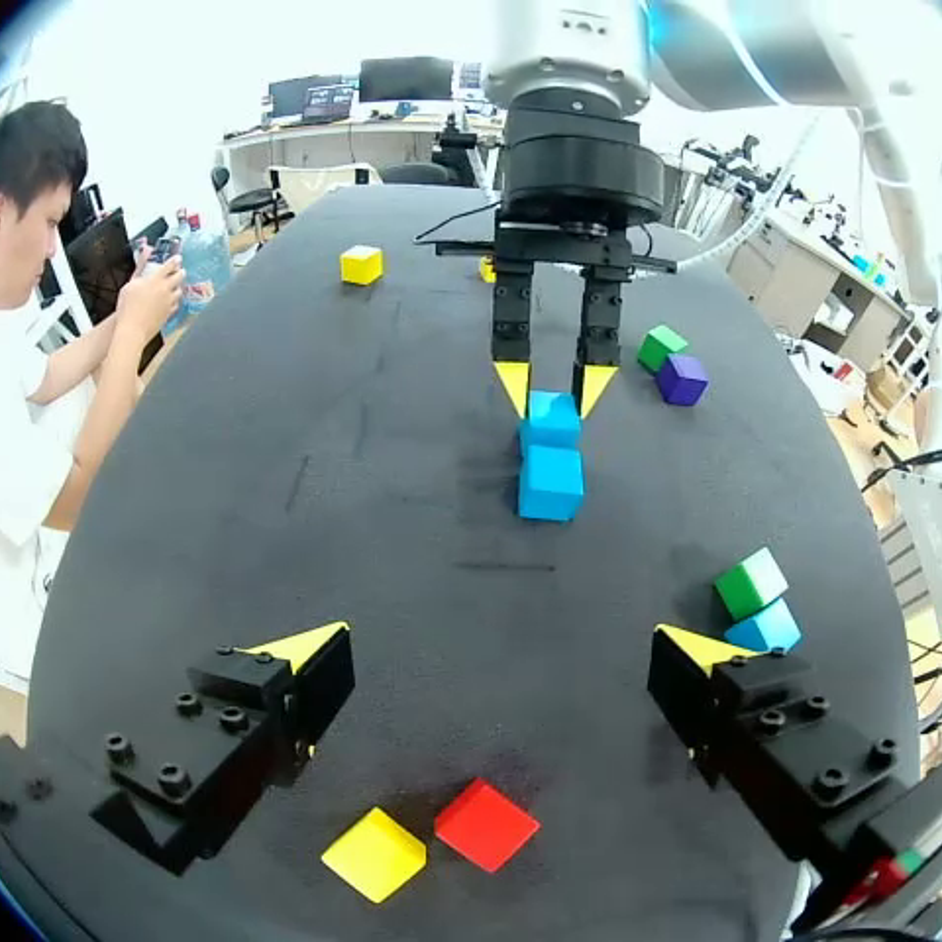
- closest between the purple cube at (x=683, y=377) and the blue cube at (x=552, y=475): The blue cube
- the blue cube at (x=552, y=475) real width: 35 millimeters
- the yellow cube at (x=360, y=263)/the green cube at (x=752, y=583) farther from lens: The yellow cube
